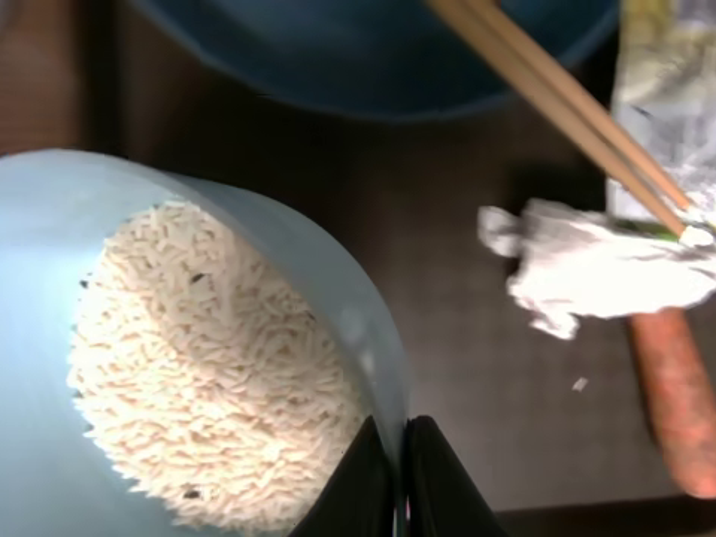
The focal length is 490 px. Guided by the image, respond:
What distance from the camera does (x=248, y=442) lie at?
0.431 feet

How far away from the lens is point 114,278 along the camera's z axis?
0.134 m

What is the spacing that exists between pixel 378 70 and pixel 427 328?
0.109 metres

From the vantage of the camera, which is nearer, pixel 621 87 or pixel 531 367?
pixel 621 87

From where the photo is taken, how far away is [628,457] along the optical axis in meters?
0.217

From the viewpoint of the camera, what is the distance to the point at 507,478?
21.7cm

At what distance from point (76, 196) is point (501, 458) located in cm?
19.5

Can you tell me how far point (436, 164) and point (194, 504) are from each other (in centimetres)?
15.1

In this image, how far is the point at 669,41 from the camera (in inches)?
6.34

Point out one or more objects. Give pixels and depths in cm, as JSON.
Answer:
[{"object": "napkin", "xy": [585, 269], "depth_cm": 17.5}, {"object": "wrapper", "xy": [689, 75], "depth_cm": 15.5}, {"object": "chopsticks", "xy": [555, 105], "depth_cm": 14.6}, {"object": "orange stick", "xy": [682, 403], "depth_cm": 19.1}]

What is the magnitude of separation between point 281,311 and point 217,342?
0.067ft

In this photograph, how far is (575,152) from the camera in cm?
20.5

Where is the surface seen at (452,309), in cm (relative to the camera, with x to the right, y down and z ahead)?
(4.2, 1.8, 21.0)

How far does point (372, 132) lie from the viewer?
0.203m

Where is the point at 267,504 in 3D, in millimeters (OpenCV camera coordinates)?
(-24, 63, 131)

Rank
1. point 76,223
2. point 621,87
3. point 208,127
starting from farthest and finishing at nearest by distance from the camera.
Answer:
point 208,127
point 621,87
point 76,223

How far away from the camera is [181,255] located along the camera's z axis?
5.08 inches

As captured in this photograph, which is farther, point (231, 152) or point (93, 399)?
point (231, 152)
